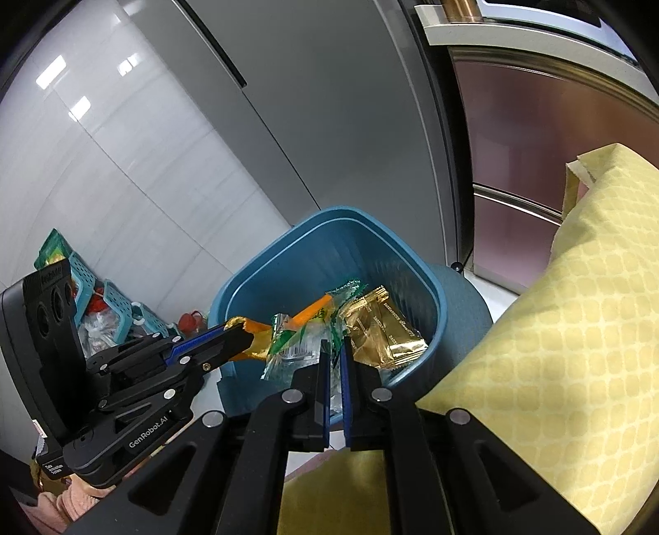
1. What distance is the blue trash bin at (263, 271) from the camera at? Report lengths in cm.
27.4 cm
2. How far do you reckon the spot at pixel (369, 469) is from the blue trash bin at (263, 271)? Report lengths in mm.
231 mm
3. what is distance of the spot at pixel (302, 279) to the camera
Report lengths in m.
0.304 m
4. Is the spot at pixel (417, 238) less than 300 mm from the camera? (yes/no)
no
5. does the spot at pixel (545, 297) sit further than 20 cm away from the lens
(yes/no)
no
